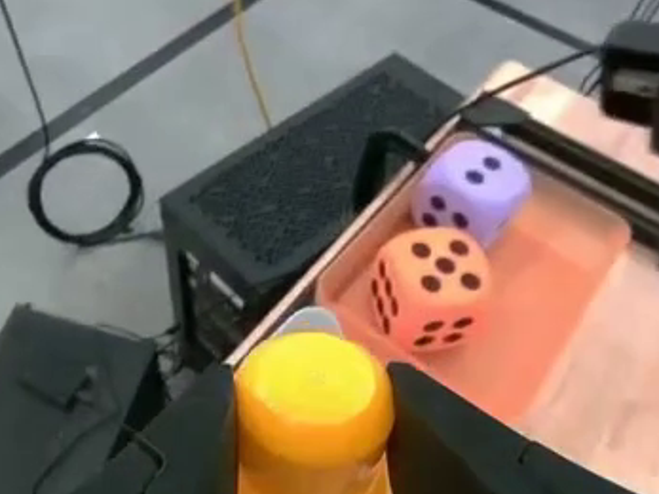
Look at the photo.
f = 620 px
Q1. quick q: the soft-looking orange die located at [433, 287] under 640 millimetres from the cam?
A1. yes

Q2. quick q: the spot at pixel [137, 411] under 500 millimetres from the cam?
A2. no

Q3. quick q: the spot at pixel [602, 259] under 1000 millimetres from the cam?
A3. yes

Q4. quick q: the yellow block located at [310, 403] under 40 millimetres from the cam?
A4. no

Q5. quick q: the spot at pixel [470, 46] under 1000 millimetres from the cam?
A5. no

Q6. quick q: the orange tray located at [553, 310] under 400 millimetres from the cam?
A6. no

